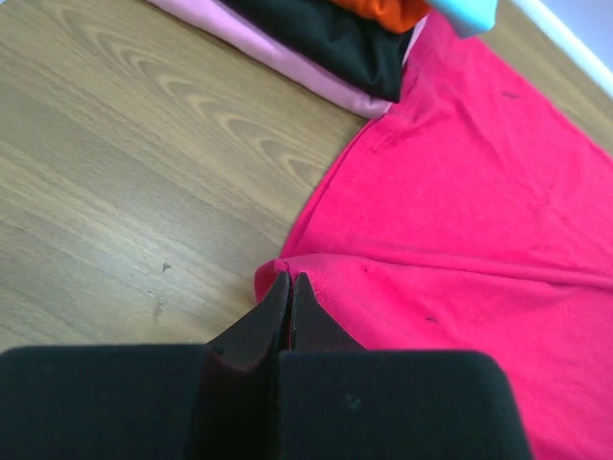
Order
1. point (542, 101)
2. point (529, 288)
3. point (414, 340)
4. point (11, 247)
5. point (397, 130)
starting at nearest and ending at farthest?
point (11, 247)
point (414, 340)
point (397, 130)
point (529, 288)
point (542, 101)

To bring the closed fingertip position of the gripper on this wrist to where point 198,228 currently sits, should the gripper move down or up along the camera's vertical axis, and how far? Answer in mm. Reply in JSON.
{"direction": "up", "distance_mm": 23}

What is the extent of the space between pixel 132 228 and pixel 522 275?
31.1cm

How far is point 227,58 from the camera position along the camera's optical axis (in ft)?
0.867

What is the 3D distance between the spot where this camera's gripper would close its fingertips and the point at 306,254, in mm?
108

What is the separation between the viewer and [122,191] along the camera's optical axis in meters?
0.223

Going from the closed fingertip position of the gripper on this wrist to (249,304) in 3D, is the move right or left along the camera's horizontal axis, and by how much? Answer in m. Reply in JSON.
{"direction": "left", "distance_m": 0.031}

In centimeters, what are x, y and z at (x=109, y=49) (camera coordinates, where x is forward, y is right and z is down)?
(23.6, -12.7, -11.8)

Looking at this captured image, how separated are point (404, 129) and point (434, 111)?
4.0 cm

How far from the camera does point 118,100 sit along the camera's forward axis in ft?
0.761

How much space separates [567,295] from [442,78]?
22.8 cm

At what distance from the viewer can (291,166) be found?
0.267 meters

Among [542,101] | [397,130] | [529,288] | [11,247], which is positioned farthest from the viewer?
[542,101]

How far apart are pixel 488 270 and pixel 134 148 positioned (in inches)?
11.15

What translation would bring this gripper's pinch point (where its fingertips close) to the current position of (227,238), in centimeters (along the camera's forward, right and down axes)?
(9.2, -4.6, -1.6)

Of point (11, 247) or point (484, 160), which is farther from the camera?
point (484, 160)

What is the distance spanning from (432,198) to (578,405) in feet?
0.724

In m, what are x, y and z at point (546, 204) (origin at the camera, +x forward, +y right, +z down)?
(0.354, 0.226, -0.028)

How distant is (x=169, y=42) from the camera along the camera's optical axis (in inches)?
9.88

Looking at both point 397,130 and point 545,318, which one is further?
point 545,318

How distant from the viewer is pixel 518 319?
31.4 centimetres

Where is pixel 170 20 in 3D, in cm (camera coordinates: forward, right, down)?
(25.4, -9.5, -14.6)

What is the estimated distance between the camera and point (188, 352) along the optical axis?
34 mm

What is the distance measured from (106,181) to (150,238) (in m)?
0.042

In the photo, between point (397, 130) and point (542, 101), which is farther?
point (542, 101)

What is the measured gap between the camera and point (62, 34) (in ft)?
0.745

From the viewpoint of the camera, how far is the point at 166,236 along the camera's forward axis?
0.228 m
